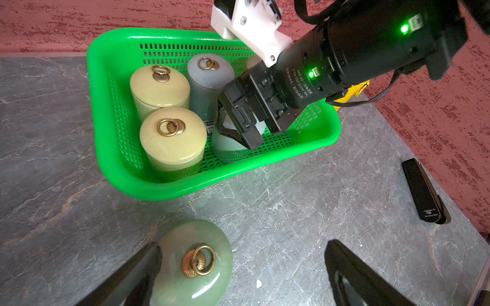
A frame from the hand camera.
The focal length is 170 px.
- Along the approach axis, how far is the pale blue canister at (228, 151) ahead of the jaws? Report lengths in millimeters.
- About 188 millimeters
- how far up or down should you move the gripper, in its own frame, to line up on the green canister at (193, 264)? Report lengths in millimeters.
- Down: 68 millimeters
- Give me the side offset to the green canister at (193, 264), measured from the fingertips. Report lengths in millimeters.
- Left: 45 millimeters
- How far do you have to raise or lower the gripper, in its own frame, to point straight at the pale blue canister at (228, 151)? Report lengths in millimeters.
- Down: 37 millimeters
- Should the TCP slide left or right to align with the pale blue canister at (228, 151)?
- Left
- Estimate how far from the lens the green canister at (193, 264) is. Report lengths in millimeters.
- About 156 millimeters
